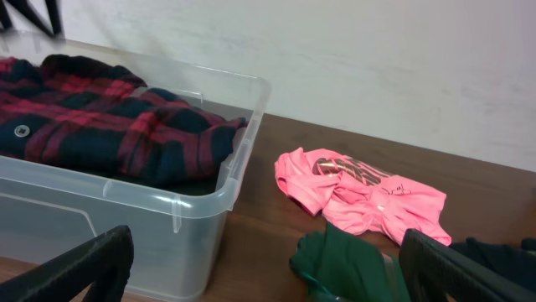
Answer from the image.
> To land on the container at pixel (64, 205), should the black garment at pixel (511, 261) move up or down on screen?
up
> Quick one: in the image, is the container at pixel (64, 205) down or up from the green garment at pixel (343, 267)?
up
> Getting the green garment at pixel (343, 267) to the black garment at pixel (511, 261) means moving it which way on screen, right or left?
right
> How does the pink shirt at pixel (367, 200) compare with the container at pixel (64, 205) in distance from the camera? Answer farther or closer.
farther
